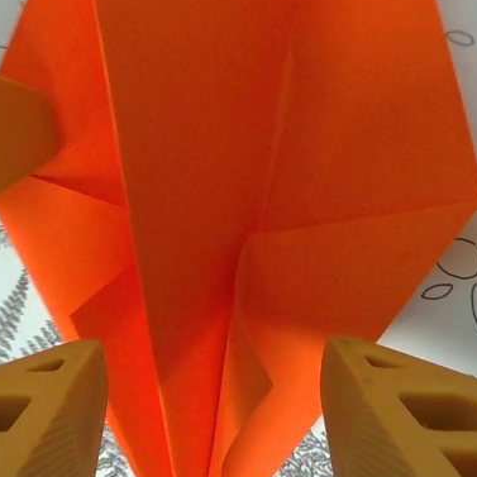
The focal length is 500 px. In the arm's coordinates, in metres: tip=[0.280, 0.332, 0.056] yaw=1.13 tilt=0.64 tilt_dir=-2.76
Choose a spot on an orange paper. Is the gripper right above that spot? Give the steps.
Orange paper: pixel (262, 177)
Spot straight below the gripper: (264, 326)
Error right in the image ≈ -0.002 m
Error up in the image ≈ 0.034 m
Image right, in the arm's axes = (cos(yaw), sin(yaw)) = (cos(1.13), sin(1.13)) = (0.427, 0.904)
Image up, in the arm's axes = (-sin(yaw), cos(yaw)) = (-0.904, 0.427)
Move = error right × image right + error up × image up = -0.002 × (0.427, 0.904) + 0.034 × (-0.904, 0.427) = (-0.032, 0.013) m
Goal = tip + move = (0.280, 0.332) + (-0.032, 0.013) = (0.248, 0.345) m
Distance to move = √((-0.032)² + 0.013²) = 0.035 m
Lined up (within 0.02 m)? 0.035 ≥ 0.02, so no
